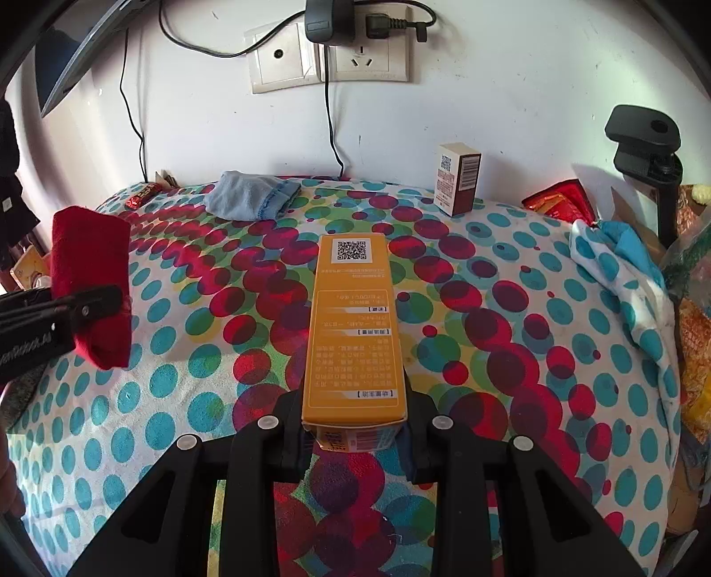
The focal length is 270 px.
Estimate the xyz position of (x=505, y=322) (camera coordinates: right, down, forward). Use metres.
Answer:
(0.094, 0.013, 0.152)

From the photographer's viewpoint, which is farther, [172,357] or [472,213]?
[472,213]

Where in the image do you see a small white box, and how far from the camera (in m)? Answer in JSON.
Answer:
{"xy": [458, 178], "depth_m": 0.200}

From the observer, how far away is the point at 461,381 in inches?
5.15

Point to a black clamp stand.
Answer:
(645, 147)

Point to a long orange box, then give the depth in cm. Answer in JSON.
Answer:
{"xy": [353, 329], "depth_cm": 9.0}

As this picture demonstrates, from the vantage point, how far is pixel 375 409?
0.073m

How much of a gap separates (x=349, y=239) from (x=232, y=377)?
3.92 inches

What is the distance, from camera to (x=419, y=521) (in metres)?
0.087

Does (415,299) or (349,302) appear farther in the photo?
(415,299)

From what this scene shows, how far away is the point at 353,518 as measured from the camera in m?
0.090

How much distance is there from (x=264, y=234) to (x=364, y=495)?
21.4cm

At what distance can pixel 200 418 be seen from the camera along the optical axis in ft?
0.402

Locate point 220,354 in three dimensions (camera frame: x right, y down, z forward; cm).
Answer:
(-8.2, 3.2, 15.0)

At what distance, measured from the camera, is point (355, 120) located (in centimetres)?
23.7

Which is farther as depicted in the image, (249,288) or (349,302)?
(249,288)

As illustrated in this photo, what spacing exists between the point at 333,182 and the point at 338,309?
23.2 centimetres

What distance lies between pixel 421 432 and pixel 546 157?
283mm

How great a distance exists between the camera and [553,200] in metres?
0.216

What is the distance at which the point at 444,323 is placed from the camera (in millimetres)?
156
